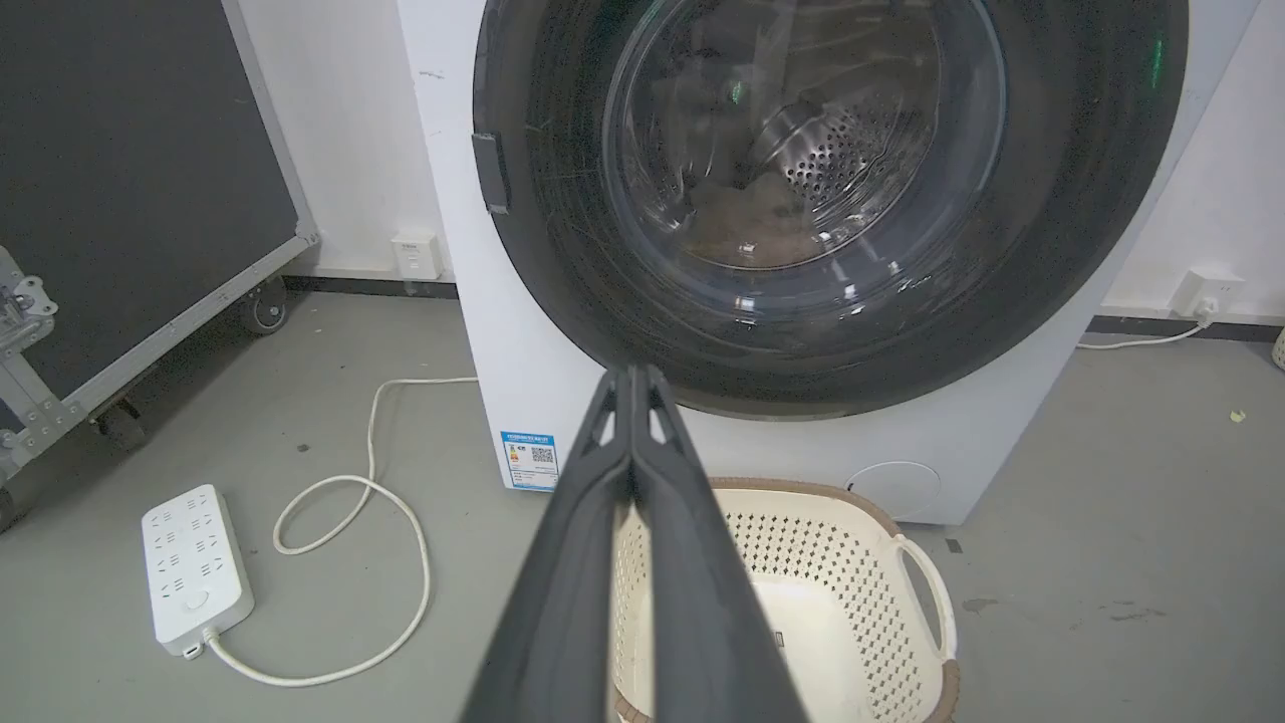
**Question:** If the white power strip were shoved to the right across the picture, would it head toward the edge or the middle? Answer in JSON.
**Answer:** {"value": "the middle"}

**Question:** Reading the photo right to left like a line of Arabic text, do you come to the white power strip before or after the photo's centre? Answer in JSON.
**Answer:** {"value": "after"}

